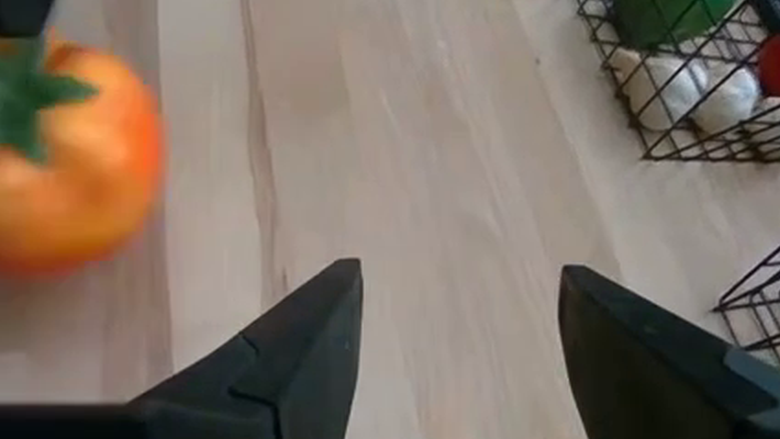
Q1. How much is the width of the whitish garlic bulb at column 724, row 109?
A1. 0.033 metres

Q2. How far back from the lens is the whitish garlic bulb at column 724, row 109?
A2. The camera is 0.392 metres from the whitish garlic bulb at column 724, row 109.

